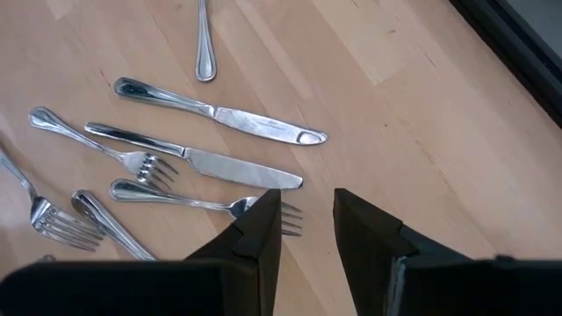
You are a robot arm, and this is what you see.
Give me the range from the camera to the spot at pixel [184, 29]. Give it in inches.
Approximately 11.5 inches.
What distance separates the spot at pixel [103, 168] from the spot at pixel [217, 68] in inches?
Approximately 5.9 inches.
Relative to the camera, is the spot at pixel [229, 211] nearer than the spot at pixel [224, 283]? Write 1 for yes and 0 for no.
0
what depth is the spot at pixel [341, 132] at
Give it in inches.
Approximately 10.0 inches.
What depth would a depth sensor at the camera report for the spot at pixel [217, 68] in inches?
Approximately 11.0 inches.
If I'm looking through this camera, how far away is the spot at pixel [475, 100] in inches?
Approximately 9.5 inches.
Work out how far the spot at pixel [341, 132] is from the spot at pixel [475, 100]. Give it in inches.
Approximately 4.6 inches.
